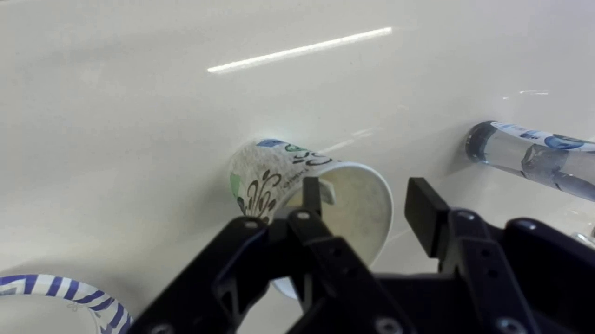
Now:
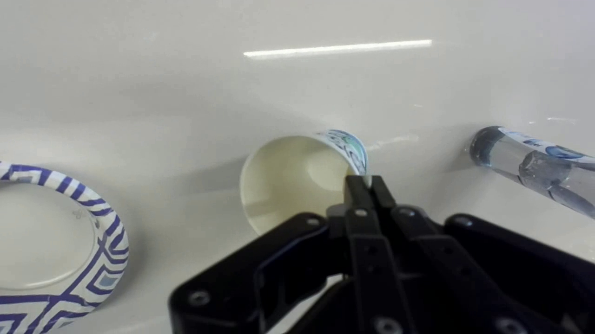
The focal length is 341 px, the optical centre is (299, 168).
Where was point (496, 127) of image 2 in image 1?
[488, 122]
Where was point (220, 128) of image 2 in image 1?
[214, 183]
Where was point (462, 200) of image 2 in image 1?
[464, 200]
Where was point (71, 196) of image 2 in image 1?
[65, 297]
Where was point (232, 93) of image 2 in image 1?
[221, 144]
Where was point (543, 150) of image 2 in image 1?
[542, 142]
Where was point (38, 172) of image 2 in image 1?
[22, 281]
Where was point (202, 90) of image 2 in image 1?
[189, 147]
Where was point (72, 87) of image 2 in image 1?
[44, 175]
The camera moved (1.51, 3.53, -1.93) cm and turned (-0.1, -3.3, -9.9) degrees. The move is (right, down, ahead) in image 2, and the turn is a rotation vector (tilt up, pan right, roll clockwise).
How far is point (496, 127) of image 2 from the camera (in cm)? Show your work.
Match in image 1: (488, 122)
Lens distortion: small
With the camera's turn undone = (488, 122) rotated by (0.1, 3.3, 9.9) degrees = (520, 156)
Shift in y = 156 − 127 = 29 px
Pixels from centre = 156 − 168 = -12 px
Depth = (focal length × move down − pixels from centre × move ahead) / shift = (341 × 3.53 − (-12) × (-1.93)) / 29 = (1203.73 − 23.16) / 29 = 1180.57 / 29 = 40.7 cm
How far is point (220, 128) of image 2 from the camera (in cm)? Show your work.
Match in image 1: (214, 183)
Lens distortion: small
With the camera's turn undone = (214, 183) rotated by (0.1, 3.3, 9.9) degrees = (233, 169)
Shift in y = 169 − 128 = 41 px
Pixels from centre = 169 − 168 = 1 px
Depth = (focal length × move down − pixels from centre × move ahead) / shift = (341 × 3.53 − 1 × (-1.93)) / 41 = (1203.73 − (-1.93)) / 41 = 1205.66 / 41 = 29.4 cm
